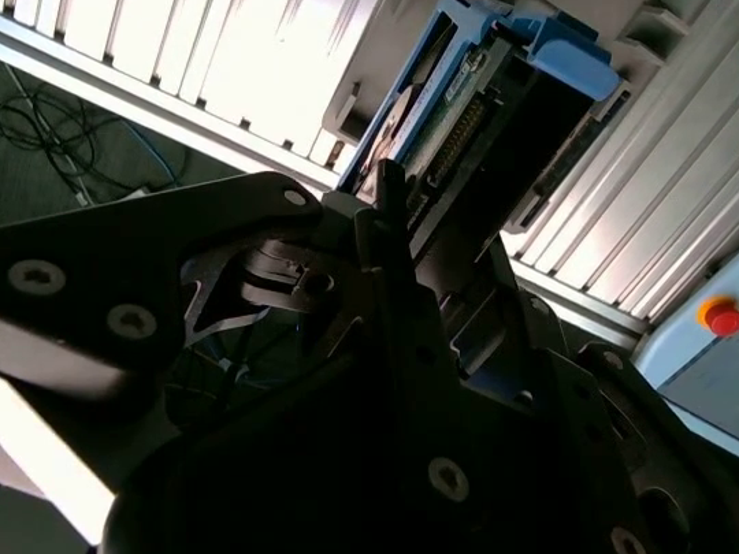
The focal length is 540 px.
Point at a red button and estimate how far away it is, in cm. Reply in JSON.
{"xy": [725, 319], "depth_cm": 48.8}
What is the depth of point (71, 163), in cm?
136.9
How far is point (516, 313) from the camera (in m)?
0.12
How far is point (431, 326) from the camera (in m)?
0.09
